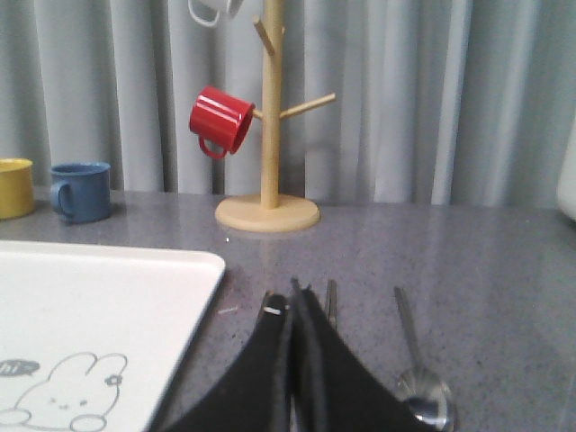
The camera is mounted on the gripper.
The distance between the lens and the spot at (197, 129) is 23.3 in.
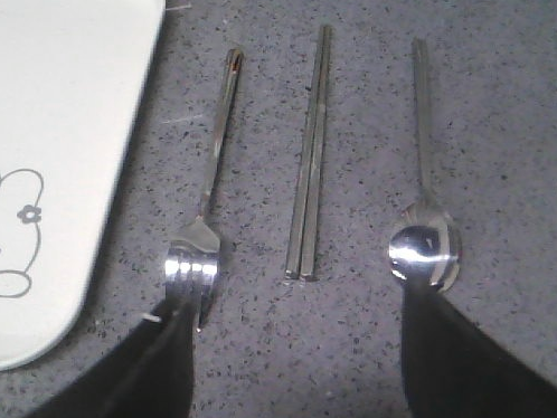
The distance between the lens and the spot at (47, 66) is 13.1 in.
